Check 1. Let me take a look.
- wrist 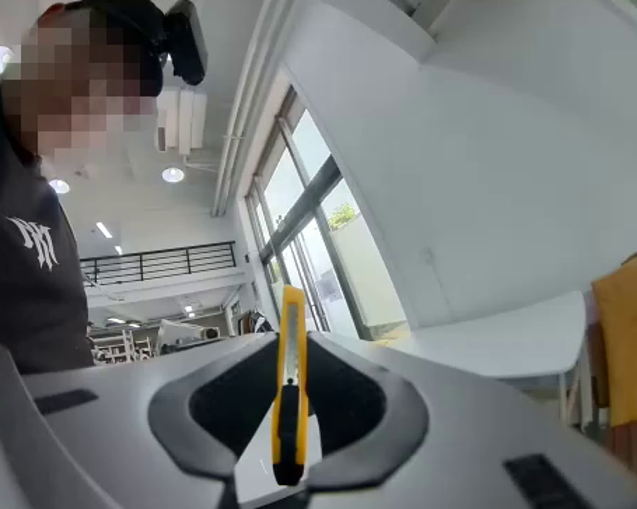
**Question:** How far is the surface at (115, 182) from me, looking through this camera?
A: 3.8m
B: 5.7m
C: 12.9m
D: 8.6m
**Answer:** A

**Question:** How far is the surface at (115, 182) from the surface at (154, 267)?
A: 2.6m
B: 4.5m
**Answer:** A

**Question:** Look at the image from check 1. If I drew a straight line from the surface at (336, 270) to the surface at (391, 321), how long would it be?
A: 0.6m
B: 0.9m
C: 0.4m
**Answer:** B

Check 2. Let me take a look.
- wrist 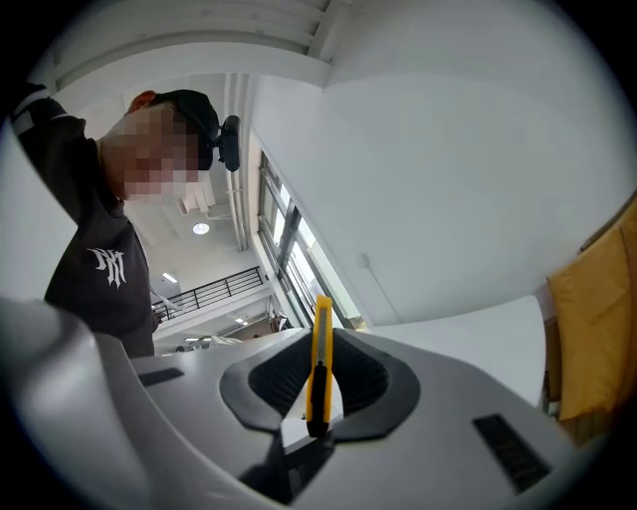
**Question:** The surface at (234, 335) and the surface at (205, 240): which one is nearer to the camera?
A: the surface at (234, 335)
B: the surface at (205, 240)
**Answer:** B

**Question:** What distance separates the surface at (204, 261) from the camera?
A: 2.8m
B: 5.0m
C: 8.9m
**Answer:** B

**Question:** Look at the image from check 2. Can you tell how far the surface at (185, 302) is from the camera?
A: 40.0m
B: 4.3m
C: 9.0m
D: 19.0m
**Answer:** B

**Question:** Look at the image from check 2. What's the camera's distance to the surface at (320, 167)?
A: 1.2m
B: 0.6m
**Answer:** A

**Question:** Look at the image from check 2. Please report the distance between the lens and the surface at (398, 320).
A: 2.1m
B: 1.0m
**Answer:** B

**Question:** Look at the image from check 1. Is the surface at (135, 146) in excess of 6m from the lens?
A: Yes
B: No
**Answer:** B

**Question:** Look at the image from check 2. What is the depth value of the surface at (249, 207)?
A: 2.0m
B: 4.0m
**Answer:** B

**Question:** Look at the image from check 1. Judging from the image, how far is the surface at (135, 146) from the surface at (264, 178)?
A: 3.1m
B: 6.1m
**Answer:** A

